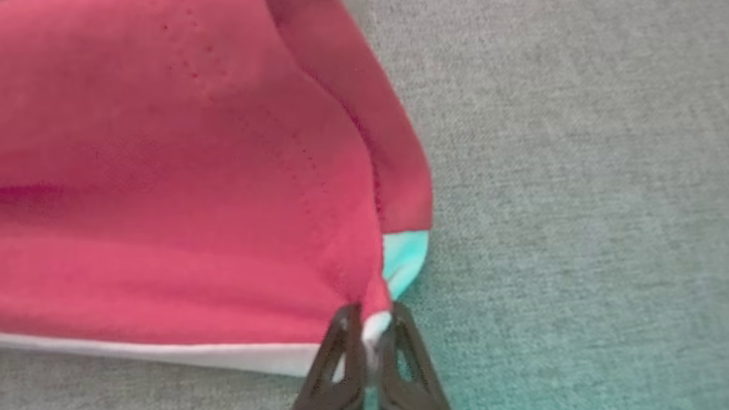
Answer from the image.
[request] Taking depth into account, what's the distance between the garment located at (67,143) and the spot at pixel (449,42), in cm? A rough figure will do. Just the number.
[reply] 11
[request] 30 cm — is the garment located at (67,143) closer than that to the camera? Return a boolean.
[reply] True
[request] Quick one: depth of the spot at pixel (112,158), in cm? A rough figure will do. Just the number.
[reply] 12
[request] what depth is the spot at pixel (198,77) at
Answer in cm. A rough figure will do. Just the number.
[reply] 11
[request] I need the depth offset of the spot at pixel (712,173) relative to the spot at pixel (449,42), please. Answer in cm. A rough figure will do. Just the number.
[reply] -3
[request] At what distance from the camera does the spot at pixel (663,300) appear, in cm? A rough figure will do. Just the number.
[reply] 11
